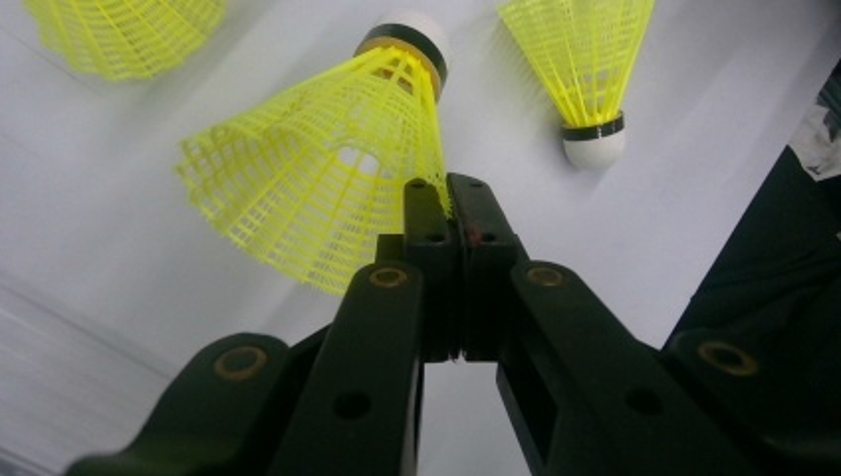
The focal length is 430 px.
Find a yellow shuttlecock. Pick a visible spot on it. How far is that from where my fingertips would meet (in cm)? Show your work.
Where the fingertips would meet: pixel (439, 219), depth ~ 10.8 cm
Yellow shuttlecock: pixel (121, 40), depth ~ 15.0 cm
Ahead = object depth - fingertip depth = 15.0 - 10.8 = 4.2 cm
Right of the fingertips ~ -11.0 cm
Down from the fingertips ~ -6.5 cm
Distance = sqrt(ahead**2 + right**2 + down**2) = sqrt(4.2**2 + (-11.0)**2 + (-6.5)**2) = 13.4 cm
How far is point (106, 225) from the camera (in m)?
0.160
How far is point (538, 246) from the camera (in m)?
0.207
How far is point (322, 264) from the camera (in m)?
0.134
